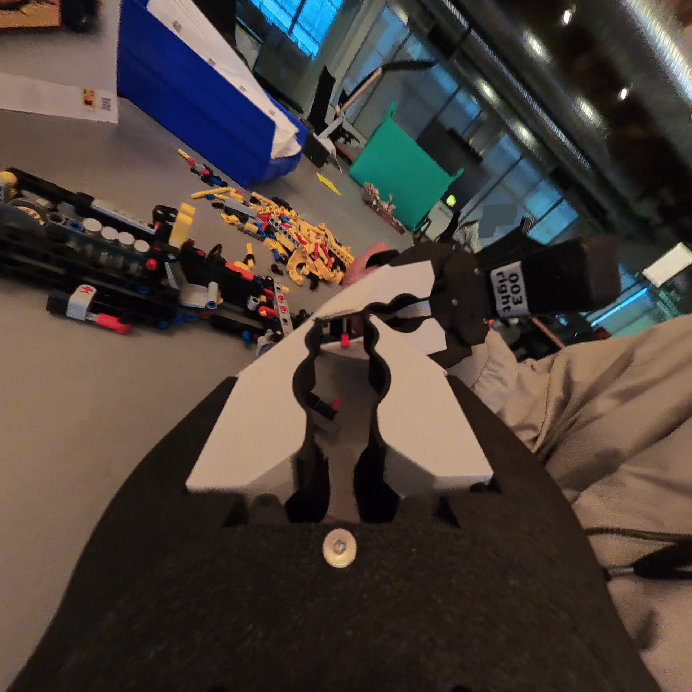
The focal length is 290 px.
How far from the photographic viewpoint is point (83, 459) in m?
0.13

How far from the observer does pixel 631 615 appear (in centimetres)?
19.1

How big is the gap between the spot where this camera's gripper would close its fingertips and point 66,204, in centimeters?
18.1

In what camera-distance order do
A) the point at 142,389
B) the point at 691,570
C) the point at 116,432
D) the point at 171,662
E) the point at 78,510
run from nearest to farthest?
the point at 171,662
the point at 78,510
the point at 116,432
the point at 142,389
the point at 691,570

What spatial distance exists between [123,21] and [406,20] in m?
6.82

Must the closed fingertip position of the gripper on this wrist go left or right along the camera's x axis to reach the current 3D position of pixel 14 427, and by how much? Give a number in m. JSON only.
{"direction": "left", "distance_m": 0.139}

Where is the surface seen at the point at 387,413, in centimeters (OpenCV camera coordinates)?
(1.2, 1.9, 8.1)

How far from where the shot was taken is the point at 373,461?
226 mm

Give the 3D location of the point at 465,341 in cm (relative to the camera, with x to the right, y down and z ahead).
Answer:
(9.1, -0.3, 22.1)

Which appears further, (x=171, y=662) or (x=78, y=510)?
(x=78, y=510)

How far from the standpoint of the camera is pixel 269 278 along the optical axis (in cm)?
27.4

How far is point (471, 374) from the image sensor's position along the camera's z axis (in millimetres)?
340

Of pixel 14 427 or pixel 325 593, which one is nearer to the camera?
pixel 325 593

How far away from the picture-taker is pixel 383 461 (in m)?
0.07

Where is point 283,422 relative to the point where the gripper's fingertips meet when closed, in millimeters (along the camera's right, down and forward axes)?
(-17, 35, -75)

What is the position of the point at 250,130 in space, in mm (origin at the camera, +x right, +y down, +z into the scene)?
(-129, -292, 392)

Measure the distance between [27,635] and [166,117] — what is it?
532 millimetres

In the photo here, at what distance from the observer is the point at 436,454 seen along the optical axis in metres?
0.07

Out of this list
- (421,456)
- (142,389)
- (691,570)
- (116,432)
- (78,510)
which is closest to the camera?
(421,456)

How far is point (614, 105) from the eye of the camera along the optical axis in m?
3.62

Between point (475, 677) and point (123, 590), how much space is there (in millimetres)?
54

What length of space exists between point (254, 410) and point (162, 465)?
0.02m

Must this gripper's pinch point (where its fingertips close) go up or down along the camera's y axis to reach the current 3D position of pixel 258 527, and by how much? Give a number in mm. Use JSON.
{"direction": "down", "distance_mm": 47}

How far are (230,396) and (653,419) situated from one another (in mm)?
394

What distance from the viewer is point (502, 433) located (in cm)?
7.5

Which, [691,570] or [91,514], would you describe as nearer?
[91,514]

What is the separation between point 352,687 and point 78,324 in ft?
0.68
